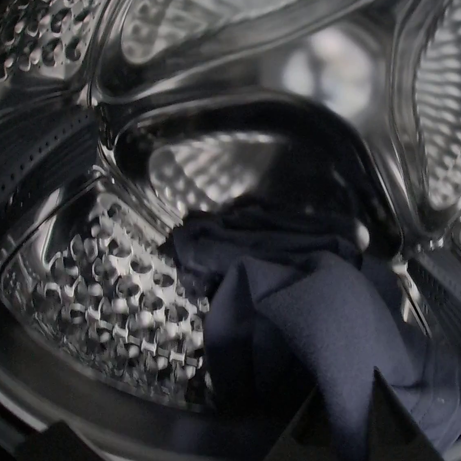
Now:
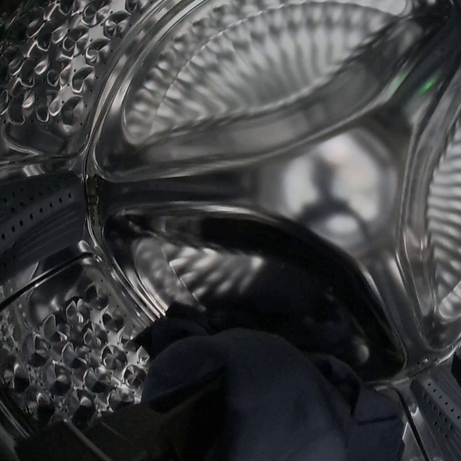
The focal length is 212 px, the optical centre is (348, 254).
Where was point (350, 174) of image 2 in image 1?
[341, 60]
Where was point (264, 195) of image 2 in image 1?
[269, 78]
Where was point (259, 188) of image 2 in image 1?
[263, 73]
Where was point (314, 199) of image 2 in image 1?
[311, 83]
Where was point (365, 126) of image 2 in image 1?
[354, 21]
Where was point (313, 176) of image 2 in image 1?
[309, 63]
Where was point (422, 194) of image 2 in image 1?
[406, 78]
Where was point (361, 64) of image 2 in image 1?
out of view
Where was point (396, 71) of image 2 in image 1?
out of view
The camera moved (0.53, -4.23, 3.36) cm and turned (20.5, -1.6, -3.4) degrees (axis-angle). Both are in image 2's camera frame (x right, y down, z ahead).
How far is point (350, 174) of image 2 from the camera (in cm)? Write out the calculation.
In image 1: (341, 60)
Lens distortion: too large to triangulate
Depth by eye: about 14.0 cm
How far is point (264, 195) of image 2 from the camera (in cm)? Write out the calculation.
In image 1: (269, 78)
Lens distortion: too large to triangulate
Depth by eye: about 14.0 cm
